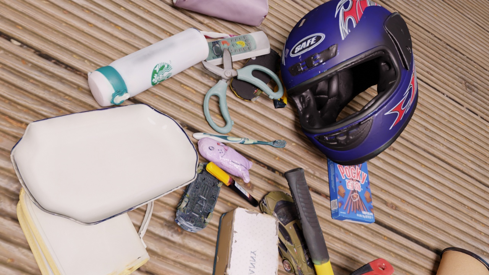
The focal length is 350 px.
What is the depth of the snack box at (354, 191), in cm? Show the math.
Opposite edges: (327, 158), (373, 222)
True size across the line of sight ≈ 16.0 cm
Size in the image = √((373 - 327)² + (222 - 158)²) = 79 px
Depth = focal length × true size / size in the image = 350 × 16.0 / 79 = 70.9 cm
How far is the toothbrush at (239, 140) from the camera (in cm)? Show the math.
Opposite edges: (192, 135), (286, 144)
True size across the line of sight ≈ 17.7 cm
Size in the image = √((286 - 192)² + (144 - 135)²) = 94 px
Depth = focal length × true size / size in the image = 350 × 17.7 / 94 = 65.9 cm
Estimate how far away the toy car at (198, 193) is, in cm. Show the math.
Opposite edges: (206, 163), (178, 225)
True size across the line of sight ≈ 10.9 cm
Size in the image = √((206 - 178)² + (225 - 163)²) = 68 px
Depth = focal length × true size / size in the image = 350 × 10.9 / 68 = 56.1 cm
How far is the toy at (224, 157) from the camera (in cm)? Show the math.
Opposite edges: (198, 141), (248, 173)
True size across the line of sight ≈ 10.4 cm
Size in the image = √((248 - 198)² + (173 - 141)²) = 59 px
Depth = focal length × true size / size in the image = 350 × 10.4 / 59 = 61.7 cm
